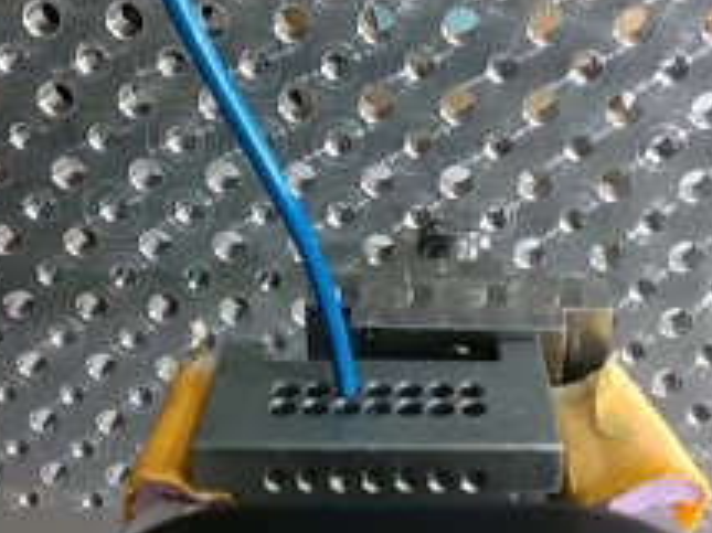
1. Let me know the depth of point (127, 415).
Close to 11.8 inches.
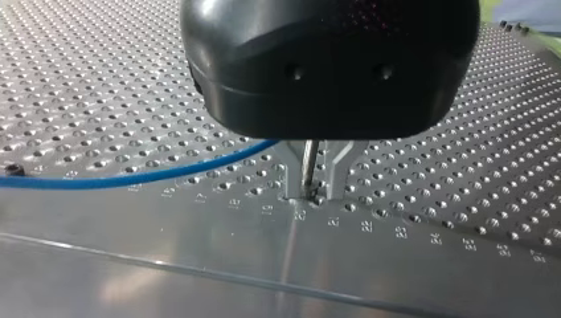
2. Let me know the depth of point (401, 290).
Close to 7.9 inches.
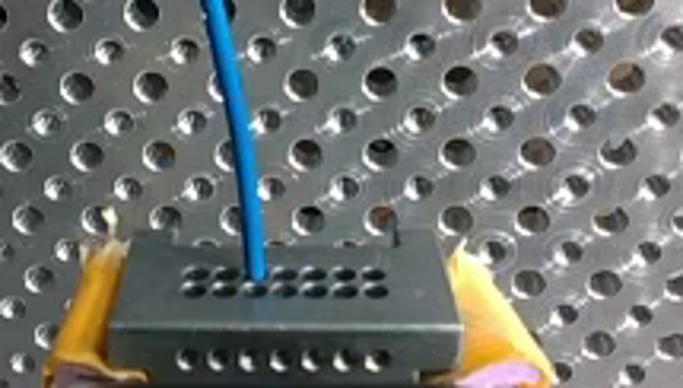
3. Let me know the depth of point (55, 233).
Close to 10.6 inches.
